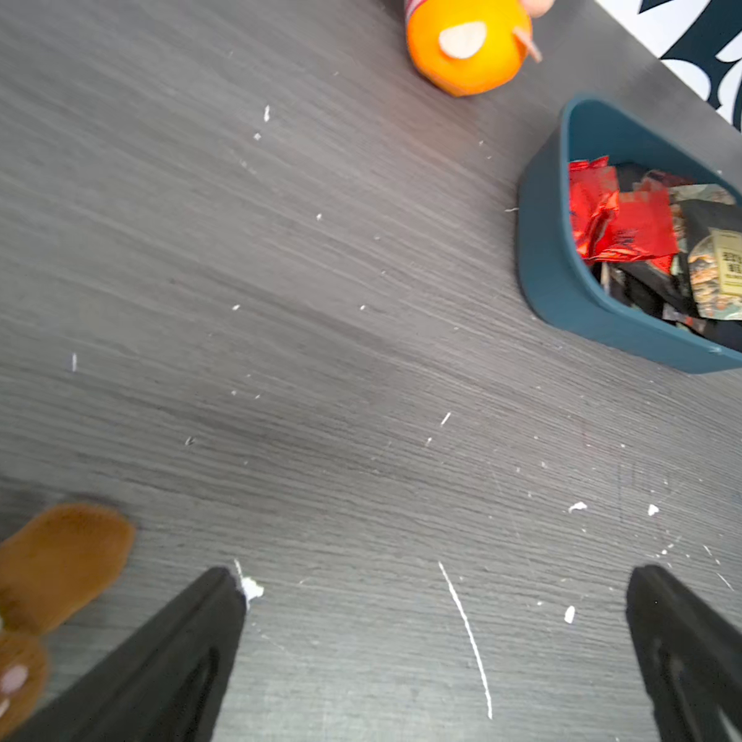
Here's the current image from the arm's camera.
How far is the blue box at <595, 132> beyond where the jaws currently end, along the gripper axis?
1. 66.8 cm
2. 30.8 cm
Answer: 2.
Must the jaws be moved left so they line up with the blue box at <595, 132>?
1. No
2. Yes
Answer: 1.
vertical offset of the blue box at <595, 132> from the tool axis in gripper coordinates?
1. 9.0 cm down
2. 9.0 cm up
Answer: 2.
